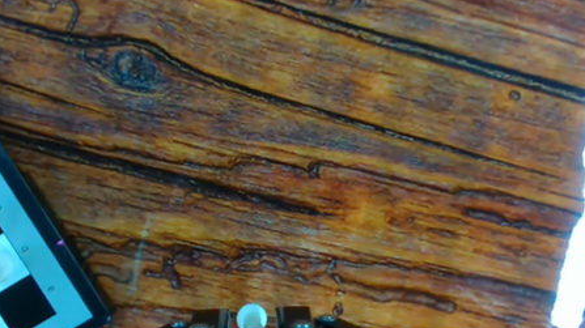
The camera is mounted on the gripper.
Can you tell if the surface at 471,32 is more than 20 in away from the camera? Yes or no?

no

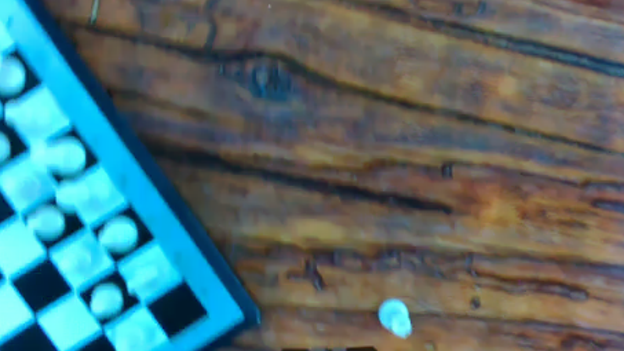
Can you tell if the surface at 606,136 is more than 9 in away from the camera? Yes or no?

yes

